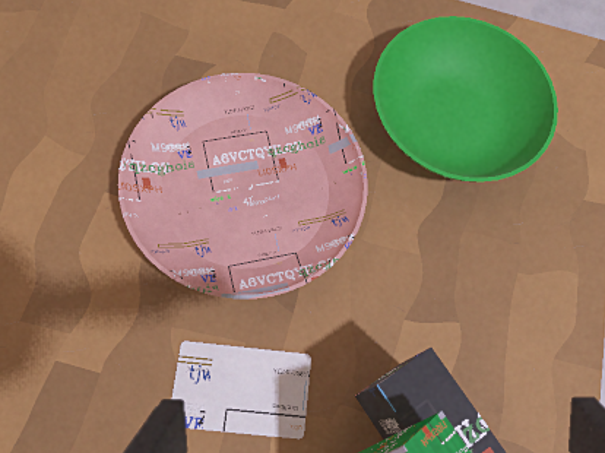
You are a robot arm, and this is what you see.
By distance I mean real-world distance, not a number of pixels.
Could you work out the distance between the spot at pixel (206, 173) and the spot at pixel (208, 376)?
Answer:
About 14.2 centimeters.
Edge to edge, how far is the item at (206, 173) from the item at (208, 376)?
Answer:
About 3.4 centimeters.
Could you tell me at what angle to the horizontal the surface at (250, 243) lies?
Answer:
About 0 deg.
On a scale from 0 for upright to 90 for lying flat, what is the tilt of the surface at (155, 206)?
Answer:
About 61 deg.
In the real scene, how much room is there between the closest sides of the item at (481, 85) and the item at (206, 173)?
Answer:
About 2.2 centimeters.
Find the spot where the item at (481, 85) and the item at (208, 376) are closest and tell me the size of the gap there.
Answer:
About 15.1 centimeters.
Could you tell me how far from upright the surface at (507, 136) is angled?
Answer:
About 56 deg.
